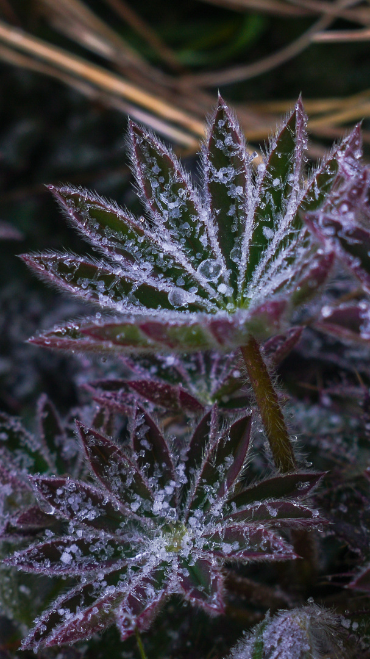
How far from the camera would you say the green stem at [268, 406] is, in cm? 9.4 centimetres
